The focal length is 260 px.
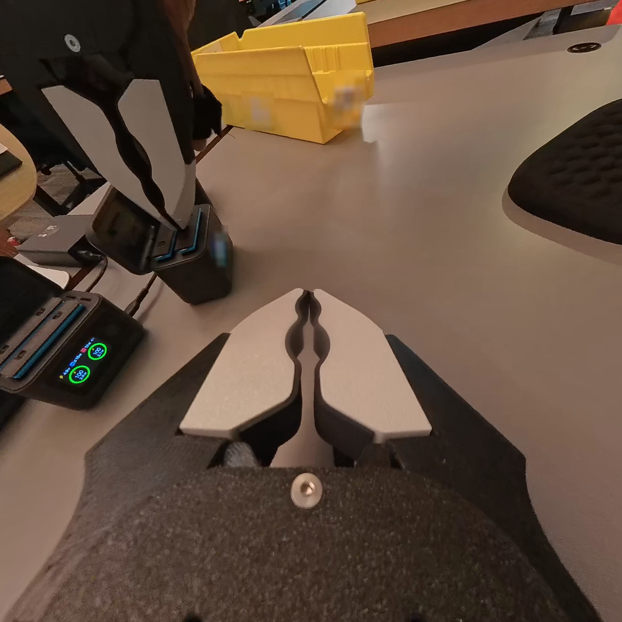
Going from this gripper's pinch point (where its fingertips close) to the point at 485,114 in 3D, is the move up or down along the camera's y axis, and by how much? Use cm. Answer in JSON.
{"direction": "up", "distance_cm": 22.8}

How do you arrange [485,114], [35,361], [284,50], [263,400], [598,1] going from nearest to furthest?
1. [263,400]
2. [35,361]
3. [284,50]
4. [485,114]
5. [598,1]

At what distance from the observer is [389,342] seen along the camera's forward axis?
0.302 ft

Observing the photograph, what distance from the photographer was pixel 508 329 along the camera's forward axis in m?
0.16

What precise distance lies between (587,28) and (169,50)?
61.4cm

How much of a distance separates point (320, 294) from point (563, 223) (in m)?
0.21

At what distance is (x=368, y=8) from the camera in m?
0.54

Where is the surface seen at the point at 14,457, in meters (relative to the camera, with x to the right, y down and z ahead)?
(-0.212, 0.105, 0.187)

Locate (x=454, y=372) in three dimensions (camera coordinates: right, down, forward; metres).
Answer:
(0.086, 0.037, 0.156)

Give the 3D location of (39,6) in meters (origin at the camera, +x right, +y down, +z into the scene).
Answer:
(-0.117, -0.130, 0.112)

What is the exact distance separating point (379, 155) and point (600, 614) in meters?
0.37

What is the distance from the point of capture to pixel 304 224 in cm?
27.1

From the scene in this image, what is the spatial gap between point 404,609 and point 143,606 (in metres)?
0.04

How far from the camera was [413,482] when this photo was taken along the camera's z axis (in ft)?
0.17

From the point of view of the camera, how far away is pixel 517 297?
17.4 cm

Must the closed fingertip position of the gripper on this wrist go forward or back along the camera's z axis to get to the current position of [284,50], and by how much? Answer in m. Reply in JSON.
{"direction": "forward", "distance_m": 0.145}

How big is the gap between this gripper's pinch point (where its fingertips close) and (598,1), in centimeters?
76.7

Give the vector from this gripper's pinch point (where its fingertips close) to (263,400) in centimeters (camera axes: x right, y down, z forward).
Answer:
(-1.2, 3.4, -7.3)

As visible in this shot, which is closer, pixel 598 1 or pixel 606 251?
pixel 606 251

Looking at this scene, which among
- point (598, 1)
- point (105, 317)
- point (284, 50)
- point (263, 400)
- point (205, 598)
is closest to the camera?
point (205, 598)

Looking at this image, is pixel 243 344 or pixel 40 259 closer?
pixel 243 344

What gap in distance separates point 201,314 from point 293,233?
119mm

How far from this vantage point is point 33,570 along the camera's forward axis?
14.4 cm

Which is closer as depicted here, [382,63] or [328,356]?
[328,356]

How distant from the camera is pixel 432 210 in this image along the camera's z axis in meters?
0.24

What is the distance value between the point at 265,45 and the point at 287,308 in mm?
532

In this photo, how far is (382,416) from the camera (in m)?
0.07
